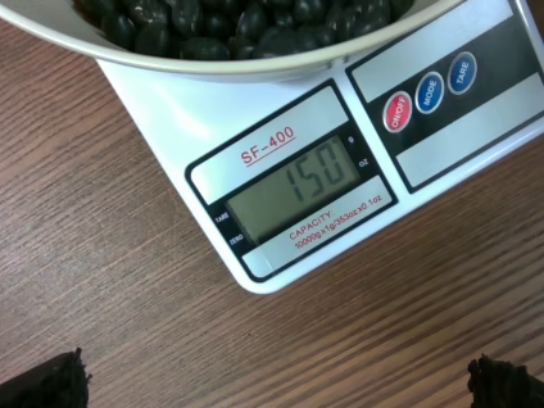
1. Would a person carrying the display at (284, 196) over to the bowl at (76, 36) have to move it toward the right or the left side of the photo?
Left.
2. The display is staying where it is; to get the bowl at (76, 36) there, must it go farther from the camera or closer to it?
Farther.
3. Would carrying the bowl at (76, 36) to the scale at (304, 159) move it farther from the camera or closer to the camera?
Farther.
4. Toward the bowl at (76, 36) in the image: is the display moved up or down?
Up.
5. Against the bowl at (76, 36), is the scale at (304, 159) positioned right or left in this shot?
Right.
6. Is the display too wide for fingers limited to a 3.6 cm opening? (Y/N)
N.
